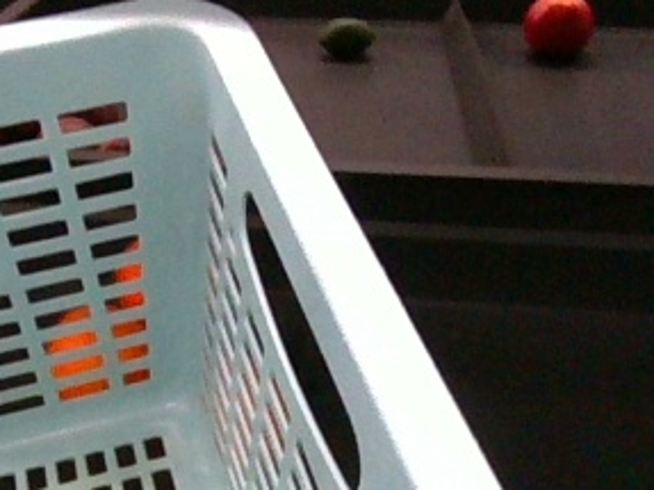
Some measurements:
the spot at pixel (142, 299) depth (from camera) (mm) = 389
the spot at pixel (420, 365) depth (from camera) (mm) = 214
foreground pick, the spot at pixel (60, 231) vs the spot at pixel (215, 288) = spot at pixel (215, 288)
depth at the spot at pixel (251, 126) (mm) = 281
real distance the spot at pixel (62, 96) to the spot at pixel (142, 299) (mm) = 103
